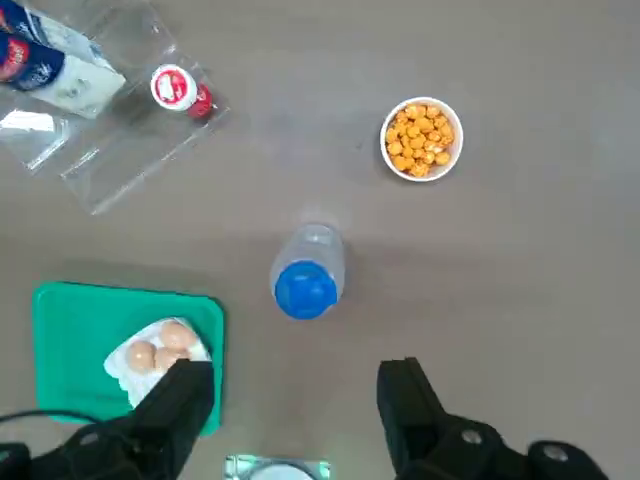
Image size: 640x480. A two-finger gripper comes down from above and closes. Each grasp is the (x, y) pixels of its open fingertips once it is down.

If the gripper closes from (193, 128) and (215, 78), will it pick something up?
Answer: No

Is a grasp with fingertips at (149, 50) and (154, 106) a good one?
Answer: No

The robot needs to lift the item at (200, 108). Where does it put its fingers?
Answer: [[171, 117], [191, 66]]

